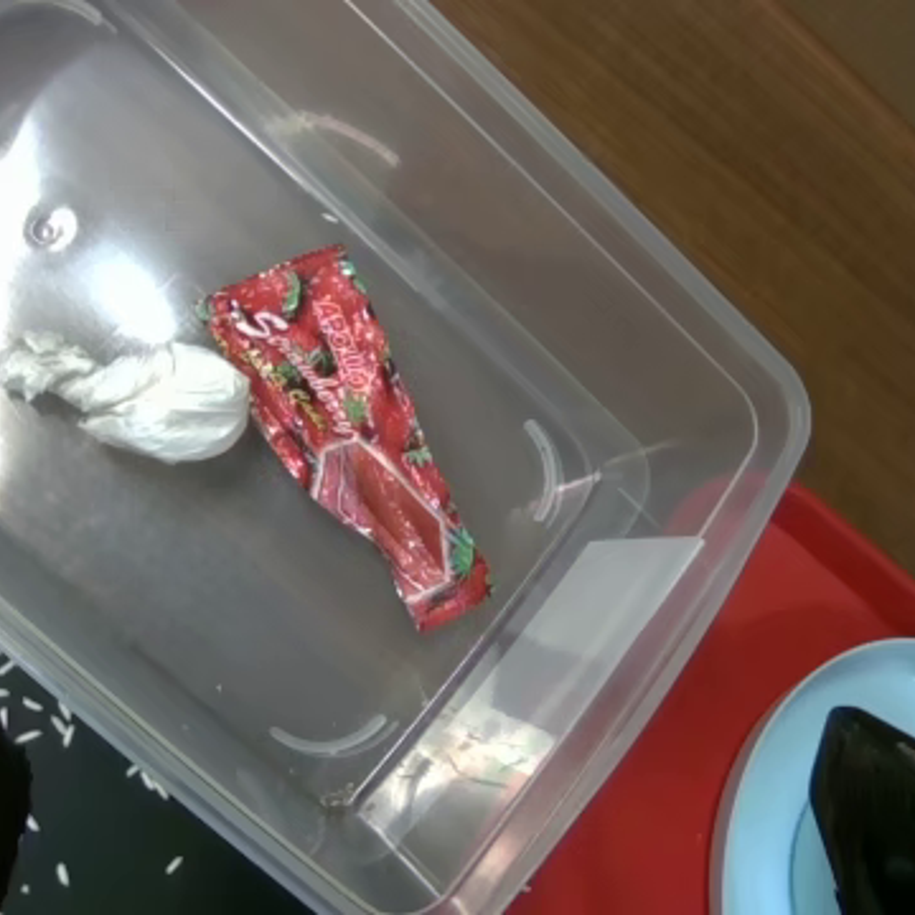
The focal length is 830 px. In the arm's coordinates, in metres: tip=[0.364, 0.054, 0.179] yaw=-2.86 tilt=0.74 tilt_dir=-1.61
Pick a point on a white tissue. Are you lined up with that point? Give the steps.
White tissue: pixel (161, 402)
Where the gripper would land, going straight down: (259, 689)
Offset right in the image ≈ -0.037 m
Offset up in the image ≈ 0.085 m
Image right, in the arm's axes = (cos(yaw), sin(yaw)) = (cos(-2.86), sin(-2.86)) = (-0.961, -0.278)
Image up, in the arm's axes = (-sin(yaw), cos(yaw)) = (0.278, -0.961)
Move = offset right × image right + offset up × image up = -0.037 × (-0.961, -0.278) + 0.085 × (0.278, -0.961) = (0.059, -0.071) m
Target = tip + move = (0.364, 0.054) + (0.059, -0.071) = (0.423, -0.017) m
Distance to move = √(0.059² + (-0.071)²) = 0.092 m
Lined up (within 0.02 m)? 0.092 ≥ 0.02, so no
